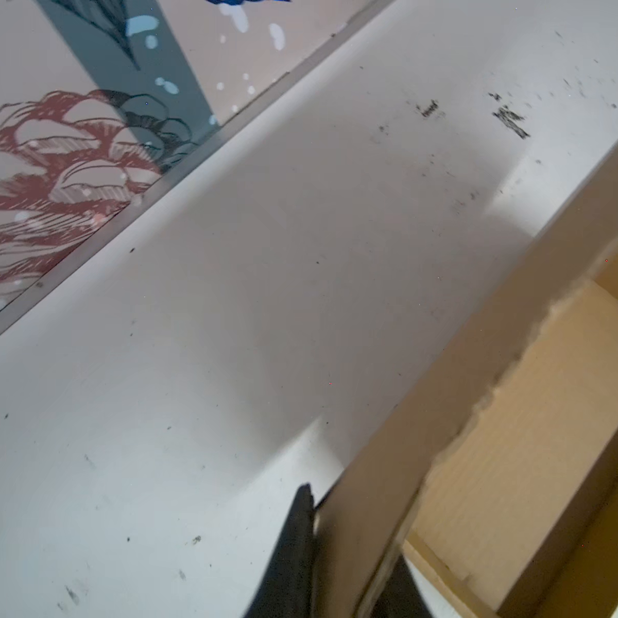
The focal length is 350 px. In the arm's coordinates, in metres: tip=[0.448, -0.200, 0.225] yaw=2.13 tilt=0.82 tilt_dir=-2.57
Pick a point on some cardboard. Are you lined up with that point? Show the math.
Cardboard: pixel (368, 509)
Where the gripper would land if lowered vertically: (337, 459)
Offset right in the picture: about 0.008 m
Offset up in the picture: about 0.000 m
Picture right, in the arm's axes = (cos(yaw), sin(yaw)) = (cos(2.13), sin(2.13)) = (-0.531, 0.848)
Picture up, in the arm's axes = (-sin(yaw), cos(yaw)) = (-0.848, -0.531)
Move = offset right * picture right + offset up * picture up = 0.008 * (-0.531, 0.848) + 0.000 * (-0.848, -0.531) = (-0.004, 0.007) m
New position = tip + move = (0.448, -0.200) + (-0.004, 0.007) = (0.444, -0.193) m
Length of the move = sqrt((-0.004)^2 + 0.007^2) = 0.008 m
Lined up (within 0.02 m)? 0.008 < 0.02, so yes
